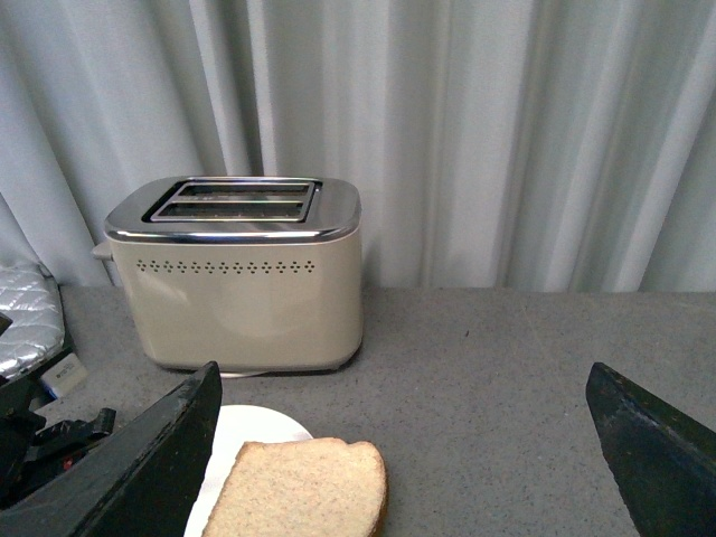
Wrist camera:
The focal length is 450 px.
### Tell me the sideways distance I'd have to cover to line up with the plate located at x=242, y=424. Round it.
Looks like 12 centimeters to the left.

### how far ahead of the gripper tips is the bread along its axis
Round it.
About 14 centimeters, forward only.

### From the tips of the fingers, how far forward along the approach axis is the plate? Round it.
22 centimeters forward.

### The toaster sits on which side of the fingers, left or right?
Hmm, left.

### How far to the left or right of where the gripper is pointing is the bread? Round it.
4 centimeters to the left.

